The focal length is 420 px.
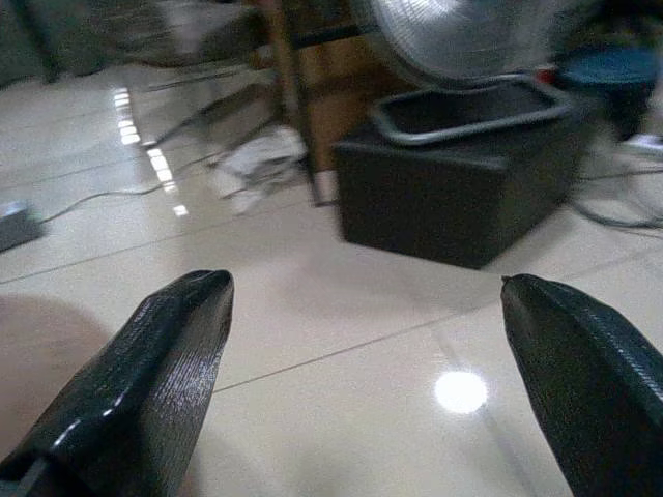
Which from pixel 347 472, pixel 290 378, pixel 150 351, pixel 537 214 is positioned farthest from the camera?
pixel 537 214

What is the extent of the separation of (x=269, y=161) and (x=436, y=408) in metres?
0.86

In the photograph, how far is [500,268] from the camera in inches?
40.86

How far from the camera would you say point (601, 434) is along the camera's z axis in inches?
2.68

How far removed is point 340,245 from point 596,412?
3.548 ft

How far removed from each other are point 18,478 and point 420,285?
1.00 m

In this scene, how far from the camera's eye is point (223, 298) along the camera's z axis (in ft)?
0.32

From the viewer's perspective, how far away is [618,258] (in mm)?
1023

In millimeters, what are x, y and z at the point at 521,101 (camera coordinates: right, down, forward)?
(436, -344, 979)

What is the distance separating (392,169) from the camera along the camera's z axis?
0.93m

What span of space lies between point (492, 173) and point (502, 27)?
0.883ft

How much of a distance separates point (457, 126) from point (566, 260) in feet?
1.43

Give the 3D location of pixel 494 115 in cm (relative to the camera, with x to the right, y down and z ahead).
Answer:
(36.0, -30.0, 94.3)

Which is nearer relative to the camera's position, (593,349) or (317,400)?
(593,349)

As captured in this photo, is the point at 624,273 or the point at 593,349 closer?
the point at 593,349

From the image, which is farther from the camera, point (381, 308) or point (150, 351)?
point (381, 308)

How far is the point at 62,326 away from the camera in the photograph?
1.947 feet

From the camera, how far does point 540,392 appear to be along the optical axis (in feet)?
0.29

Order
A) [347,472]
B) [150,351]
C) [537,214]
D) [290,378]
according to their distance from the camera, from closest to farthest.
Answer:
1. [150,351]
2. [347,472]
3. [290,378]
4. [537,214]

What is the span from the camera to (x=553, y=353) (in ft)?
0.27

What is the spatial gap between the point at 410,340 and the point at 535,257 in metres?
0.40

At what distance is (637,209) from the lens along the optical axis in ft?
3.74

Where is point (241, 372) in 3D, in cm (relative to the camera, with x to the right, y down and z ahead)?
(-19.7, 26.3, 90.4)
